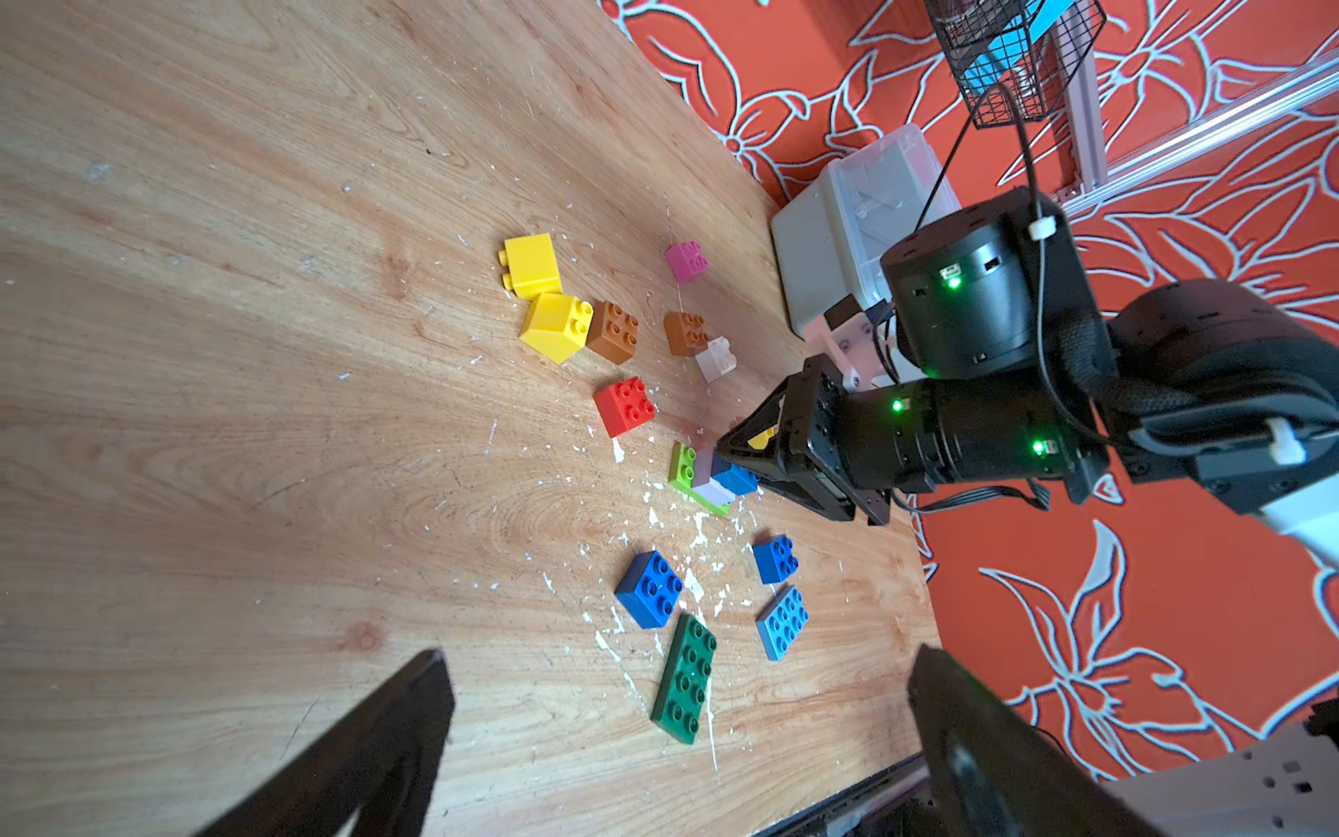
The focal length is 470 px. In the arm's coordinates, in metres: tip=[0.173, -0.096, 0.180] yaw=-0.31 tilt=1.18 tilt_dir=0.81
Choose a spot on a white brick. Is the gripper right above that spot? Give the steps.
White brick: at (717, 357)
Spot straight below the gripper: (380, 678)
Gap right in the image ≈ 0.211 m
Gap up in the image ≈ 0.249 m
Image right, in the arm's axes = (cos(yaw), sin(yaw)) = (cos(-0.31), sin(-0.31)) = (0.952, -0.305)
Image up, in the arm's axes = (-sin(yaw), cos(yaw)) = (0.305, 0.952)
Move = gap right * image right + gap up * image up = 0.211 * (0.952, -0.305) + 0.249 * (0.305, 0.952) = (0.277, 0.173) m
Goal = tip + move = (0.173, -0.096) + (0.277, 0.173) = (0.450, 0.077) m
Distance to move = sqrt(0.277^2 + 0.173^2) = 0.327 m
Lined up (within 0.02 m)? 0.327 >= 0.02, so no
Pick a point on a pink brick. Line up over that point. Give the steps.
Pink brick: at (688, 261)
Spot straight below the gripper: (380, 678)
Gap right in the image ≈ 0.171 m
Gap up in the image ≈ 0.334 m
Image right, in the arm's axes = (cos(yaw), sin(yaw)) = (cos(-0.31), sin(-0.31)) = (0.952, -0.305)
Image up, in the arm's axes = (-sin(yaw), cos(yaw)) = (0.305, 0.952)
Move = gap right * image right + gap up * image up = 0.171 * (0.952, -0.305) + 0.334 * (0.305, 0.952) = (0.265, 0.266) m
Goal = tip + move = (0.173, -0.096) + (0.265, 0.266) = (0.438, 0.170) m
Distance to move = sqrt(0.265^2 + 0.266^2) = 0.375 m
Already lined up (within 0.02 m)? 0.375 >= 0.02, so no
